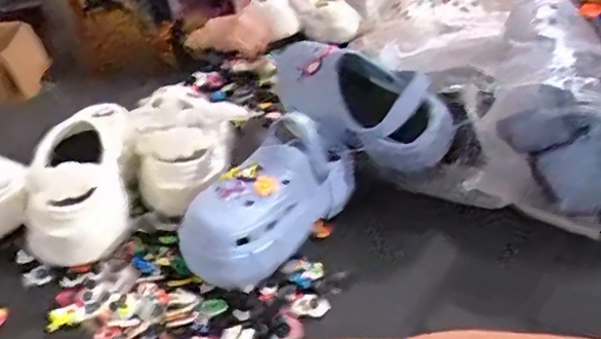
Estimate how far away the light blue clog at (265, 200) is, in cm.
69.7
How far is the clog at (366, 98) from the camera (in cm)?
80.7
